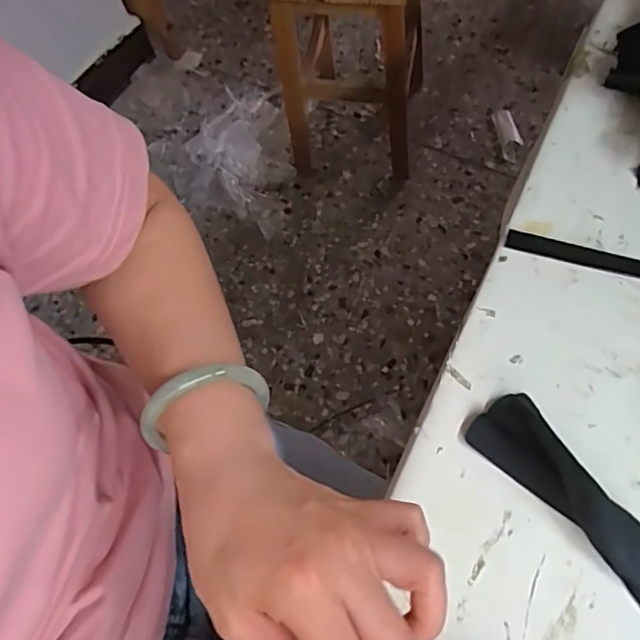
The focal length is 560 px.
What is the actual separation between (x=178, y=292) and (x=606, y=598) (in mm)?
287

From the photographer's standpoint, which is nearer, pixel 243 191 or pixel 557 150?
pixel 557 150

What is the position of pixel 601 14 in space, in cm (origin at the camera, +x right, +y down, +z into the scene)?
(23.9, -25.9, 44.6)

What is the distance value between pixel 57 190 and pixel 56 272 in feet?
0.157

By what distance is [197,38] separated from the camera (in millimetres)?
1540

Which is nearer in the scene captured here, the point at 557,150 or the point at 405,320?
the point at 557,150

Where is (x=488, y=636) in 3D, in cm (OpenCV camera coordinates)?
(8.6, 16.1, 28.8)

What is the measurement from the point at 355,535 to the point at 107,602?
0.165 metres

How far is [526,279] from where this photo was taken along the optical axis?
14.56 inches

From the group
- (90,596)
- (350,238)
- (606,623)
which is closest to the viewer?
(606,623)

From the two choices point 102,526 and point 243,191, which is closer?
point 102,526

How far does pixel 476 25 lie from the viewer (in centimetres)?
141.6

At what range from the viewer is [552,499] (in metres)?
0.308

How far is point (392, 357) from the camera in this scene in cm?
110.1

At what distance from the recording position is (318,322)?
45.25 inches

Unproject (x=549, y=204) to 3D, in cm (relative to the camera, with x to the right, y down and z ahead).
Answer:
(16.5, -8.3, 38.7)

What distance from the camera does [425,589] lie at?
243 mm

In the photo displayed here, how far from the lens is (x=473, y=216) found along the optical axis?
121.3cm

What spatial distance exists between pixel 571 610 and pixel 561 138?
32.2 centimetres

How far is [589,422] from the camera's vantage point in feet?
1.068

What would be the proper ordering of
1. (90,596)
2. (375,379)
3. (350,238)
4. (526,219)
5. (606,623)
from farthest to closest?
(350,238) > (375,379) > (526,219) > (90,596) > (606,623)

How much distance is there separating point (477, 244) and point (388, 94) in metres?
0.366

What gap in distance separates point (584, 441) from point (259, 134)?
114.4 centimetres
